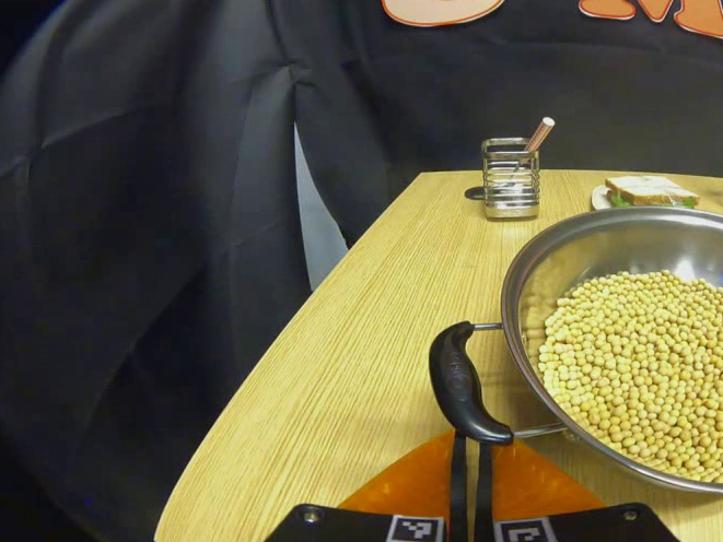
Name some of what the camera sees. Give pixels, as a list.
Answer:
- bean-filled steel pot [698, 356]

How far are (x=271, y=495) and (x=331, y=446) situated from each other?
5.5 cm

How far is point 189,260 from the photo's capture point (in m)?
0.606

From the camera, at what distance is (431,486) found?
92mm

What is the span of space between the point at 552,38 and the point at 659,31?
0.762 ft

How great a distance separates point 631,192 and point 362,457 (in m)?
0.409

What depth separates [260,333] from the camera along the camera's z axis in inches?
29.09

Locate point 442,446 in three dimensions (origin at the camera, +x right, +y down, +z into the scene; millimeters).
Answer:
(27, 80, 121)

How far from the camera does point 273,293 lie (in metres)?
0.744

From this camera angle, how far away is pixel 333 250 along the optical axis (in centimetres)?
91.1

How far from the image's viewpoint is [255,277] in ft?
2.331

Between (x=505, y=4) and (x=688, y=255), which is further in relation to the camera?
(x=505, y=4)

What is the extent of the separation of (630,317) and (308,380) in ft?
0.788

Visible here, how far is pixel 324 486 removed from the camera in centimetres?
16.2

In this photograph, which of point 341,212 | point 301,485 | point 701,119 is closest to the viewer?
point 301,485

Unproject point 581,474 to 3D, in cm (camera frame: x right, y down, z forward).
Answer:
(10.3, 12.6, 12.6)

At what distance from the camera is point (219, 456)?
0.193 m
